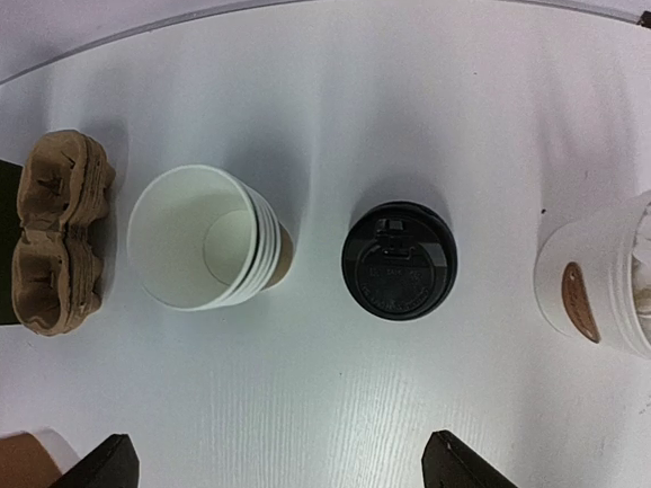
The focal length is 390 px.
Q: To check whether a tray fits between them, you run a ruler from the round black domed plastic lid toward the brown logo. Which way in the picture does it point, right or left?
A: right
Q: If the brown logo slid steadily leftward across the picture while the round black domed plastic lid stayed put, would their side-to-side gap shrink at first?
A: yes
